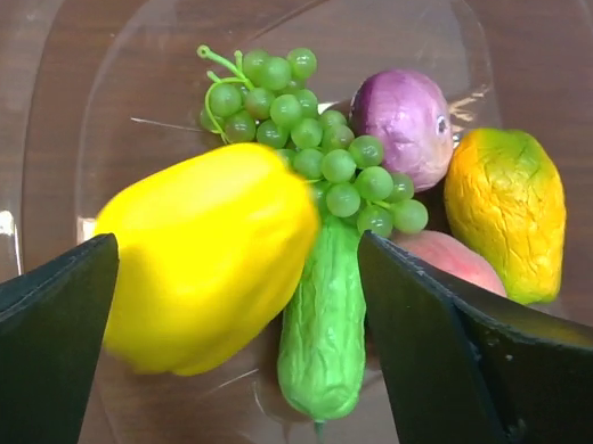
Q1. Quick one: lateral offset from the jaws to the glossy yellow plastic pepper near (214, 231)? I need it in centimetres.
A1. 0.8 left

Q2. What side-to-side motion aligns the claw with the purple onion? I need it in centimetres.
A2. 9.1 right

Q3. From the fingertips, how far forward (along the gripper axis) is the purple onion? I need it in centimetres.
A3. 12.0

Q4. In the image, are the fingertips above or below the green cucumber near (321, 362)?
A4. above

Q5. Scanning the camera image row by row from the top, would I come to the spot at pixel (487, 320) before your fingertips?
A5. no

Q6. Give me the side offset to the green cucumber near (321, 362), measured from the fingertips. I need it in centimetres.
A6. 4.1 right

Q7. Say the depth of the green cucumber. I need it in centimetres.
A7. 22.2

